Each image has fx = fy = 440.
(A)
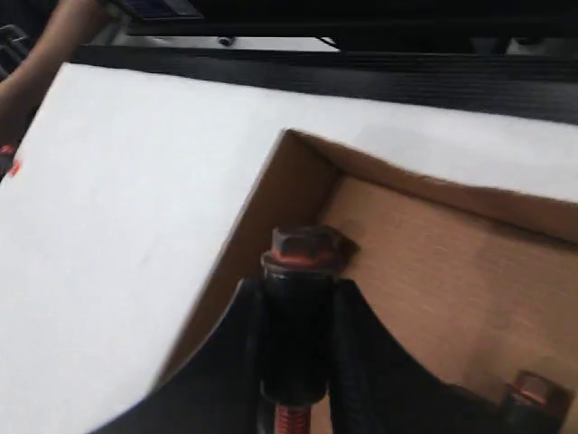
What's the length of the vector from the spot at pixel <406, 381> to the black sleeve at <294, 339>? They're about 0.037 m apart.
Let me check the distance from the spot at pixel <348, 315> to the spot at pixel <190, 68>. About 0.349 m.
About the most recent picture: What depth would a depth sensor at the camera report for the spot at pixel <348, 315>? The depth is 0.093 m.
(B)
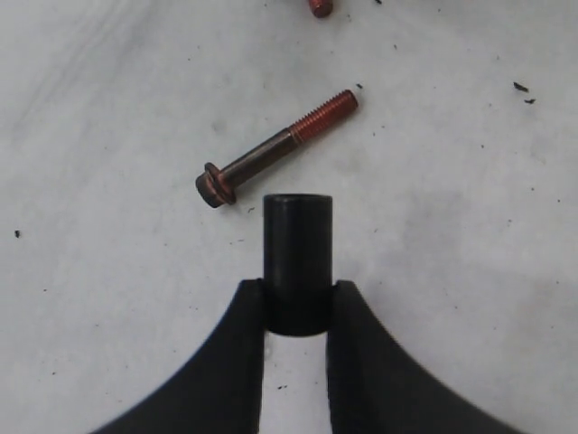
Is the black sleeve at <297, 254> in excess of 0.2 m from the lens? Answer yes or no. no
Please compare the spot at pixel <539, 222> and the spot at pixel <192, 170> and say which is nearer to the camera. The spot at pixel <539, 222> is closer to the camera.
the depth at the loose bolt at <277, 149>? Around 0.185 m.
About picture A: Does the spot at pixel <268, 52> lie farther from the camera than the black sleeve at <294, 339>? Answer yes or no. yes
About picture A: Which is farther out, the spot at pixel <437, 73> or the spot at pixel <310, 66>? The spot at pixel <310, 66>, by depth.
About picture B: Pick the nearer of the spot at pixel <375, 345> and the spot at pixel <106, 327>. The spot at pixel <375, 345>, by the look of it.
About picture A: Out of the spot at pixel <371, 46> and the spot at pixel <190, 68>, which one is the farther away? I'd go with the spot at pixel <190, 68>.
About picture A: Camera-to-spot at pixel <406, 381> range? It's roughly 0.072 m from the lens.
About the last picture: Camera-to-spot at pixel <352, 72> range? About 0.188 m from the camera.
